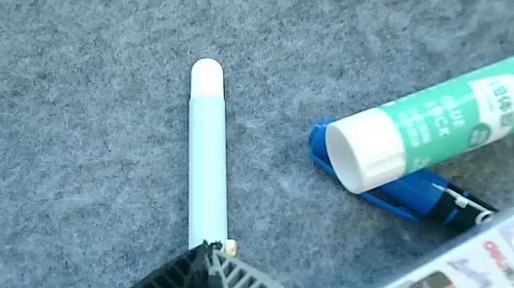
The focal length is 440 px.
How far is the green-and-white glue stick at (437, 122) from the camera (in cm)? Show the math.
Physical size ≈ 1.8 cm
Edge pixels: (425, 89), (450, 157)
Size in the image = √((450 - 425)² + (157 - 89)²) = 72 px
Depth = focal length × physical size / size in the image = 440 × 1.8 / 72 = 11.0 cm
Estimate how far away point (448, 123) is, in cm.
10.7
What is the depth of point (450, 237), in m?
0.12
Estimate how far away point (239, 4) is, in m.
0.16
